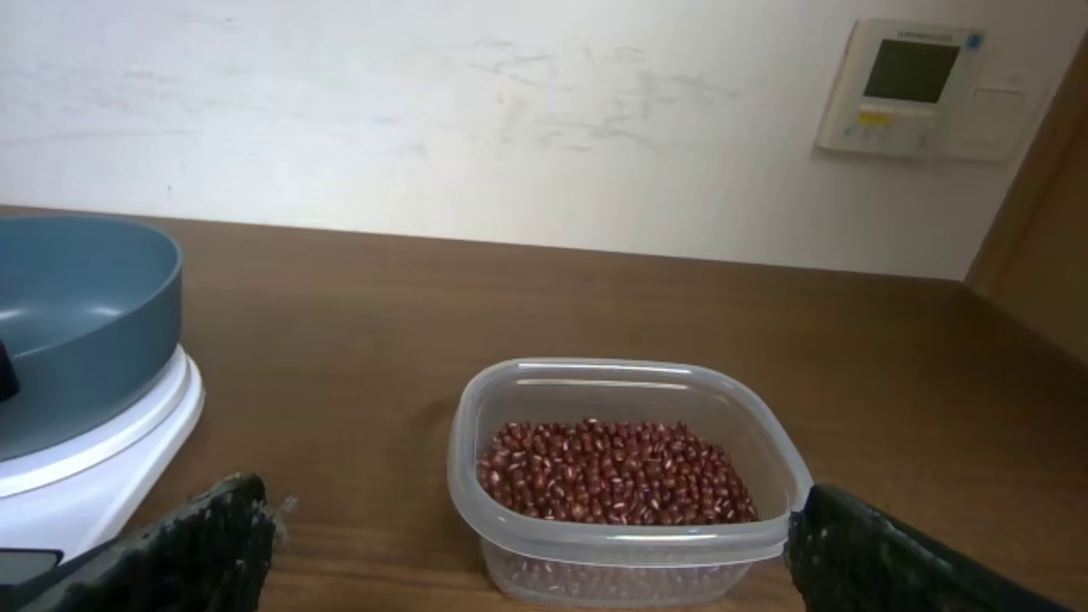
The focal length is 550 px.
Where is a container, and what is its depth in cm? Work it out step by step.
Pixel: (565, 563)
Endpoints: (449, 482), (810, 482)
Size in pixels = 810 - 449 = 361 px
True size: about 15.7 cm
Depth = focal length * true size / size in pixels = 550 * 15.7 / 361 = 23.9 cm
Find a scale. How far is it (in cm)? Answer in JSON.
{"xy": [73, 485], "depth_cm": 26.2}
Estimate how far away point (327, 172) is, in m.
0.58
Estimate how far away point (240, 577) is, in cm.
8.6
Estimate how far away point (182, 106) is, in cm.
54.3
